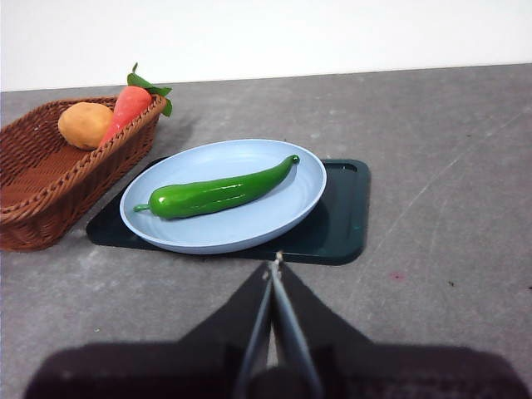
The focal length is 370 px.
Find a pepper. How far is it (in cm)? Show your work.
Pixel: (194, 199)
Endpoints: (144, 210), (287, 175)
Size in pixels = √((287 − 144)² + (210 − 175)²) = 147 px
Real size ≈ 14.4 cm
Depth = focal length × real size ÷ size in pixels = 370 × 14.4 ÷ 147 = 36.2 cm
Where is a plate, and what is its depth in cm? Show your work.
Pixel: (244, 226)
Endpoints: (122, 217), (326, 176)
Size in pixels = √((326 − 122)² + (217 − 176)²) = 208 px
Real size ≈ 18.7 cm
Depth = focal length × real size ÷ size in pixels = 370 × 18.7 ÷ 208 = 33.3 cm
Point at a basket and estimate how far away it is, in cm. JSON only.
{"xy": [54, 197], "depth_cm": 32.2}
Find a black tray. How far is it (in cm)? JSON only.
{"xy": [329, 237], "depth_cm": 32.0}
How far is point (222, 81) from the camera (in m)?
0.768
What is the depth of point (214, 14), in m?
0.703
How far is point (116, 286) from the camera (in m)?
0.309
